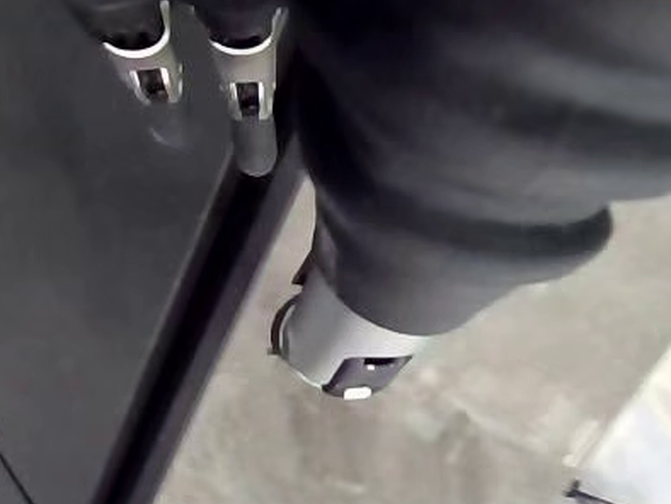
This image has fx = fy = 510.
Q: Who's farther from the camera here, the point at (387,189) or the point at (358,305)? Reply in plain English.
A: The point at (358,305), it's more distant.
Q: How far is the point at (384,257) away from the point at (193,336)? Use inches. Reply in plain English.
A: Around 7.3 inches.
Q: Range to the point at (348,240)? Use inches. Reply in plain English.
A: 3.1 inches or so.
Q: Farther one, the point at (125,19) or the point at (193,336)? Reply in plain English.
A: The point at (193,336) is deeper.
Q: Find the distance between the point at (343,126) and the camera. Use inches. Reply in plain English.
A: Its depth is about 2.5 inches.
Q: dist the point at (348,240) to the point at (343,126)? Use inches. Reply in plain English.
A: 0.8 inches
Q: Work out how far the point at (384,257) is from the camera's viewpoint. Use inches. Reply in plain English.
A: Depth: 3.0 inches.
